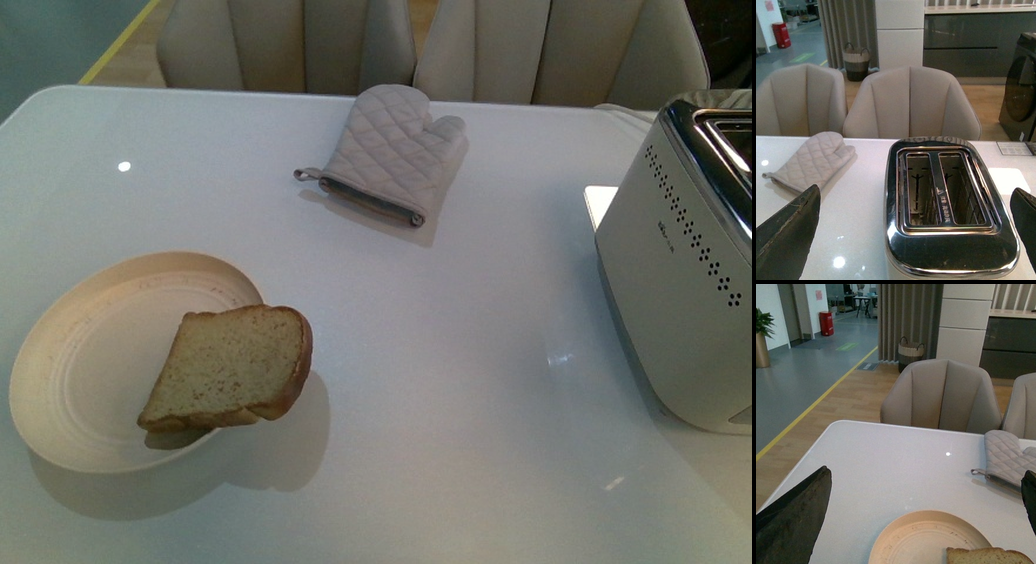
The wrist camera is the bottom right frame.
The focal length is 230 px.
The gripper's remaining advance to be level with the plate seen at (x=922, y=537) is 0.20 metres.
